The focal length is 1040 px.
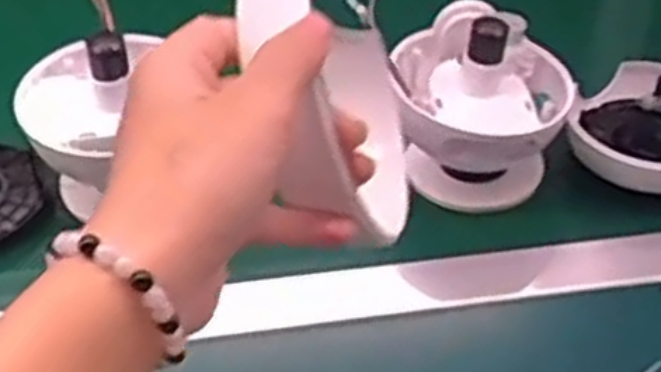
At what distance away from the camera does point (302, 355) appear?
593 mm

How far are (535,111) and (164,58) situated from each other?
0.391 meters

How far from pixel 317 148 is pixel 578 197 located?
392 millimetres

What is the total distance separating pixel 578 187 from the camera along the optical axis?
0.690 m

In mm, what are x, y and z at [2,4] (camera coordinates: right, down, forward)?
(-291, -160, 931)

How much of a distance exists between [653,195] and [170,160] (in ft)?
1.560

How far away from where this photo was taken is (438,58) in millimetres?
717

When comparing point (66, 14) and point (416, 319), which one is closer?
point (416, 319)

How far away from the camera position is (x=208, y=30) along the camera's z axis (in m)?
0.334

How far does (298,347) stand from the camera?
1.945 feet

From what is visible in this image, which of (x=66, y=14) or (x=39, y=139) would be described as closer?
(x=39, y=139)

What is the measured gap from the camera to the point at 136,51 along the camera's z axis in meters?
0.685

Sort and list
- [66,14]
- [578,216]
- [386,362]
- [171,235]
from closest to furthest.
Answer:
[171,235] → [386,362] → [578,216] → [66,14]

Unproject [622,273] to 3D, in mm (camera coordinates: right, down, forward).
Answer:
(180, 54, 634)

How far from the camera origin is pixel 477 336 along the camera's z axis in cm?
60.7

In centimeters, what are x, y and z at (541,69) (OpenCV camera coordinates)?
(14.2, -7.8, 69.5)

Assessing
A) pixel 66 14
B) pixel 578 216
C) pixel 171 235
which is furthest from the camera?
pixel 66 14

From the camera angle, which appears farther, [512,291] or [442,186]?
[442,186]

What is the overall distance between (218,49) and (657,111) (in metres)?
0.490

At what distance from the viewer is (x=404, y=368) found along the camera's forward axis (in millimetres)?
593

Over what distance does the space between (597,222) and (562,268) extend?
6.0 cm

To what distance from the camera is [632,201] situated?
68.6 cm

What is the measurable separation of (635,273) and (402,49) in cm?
20.4
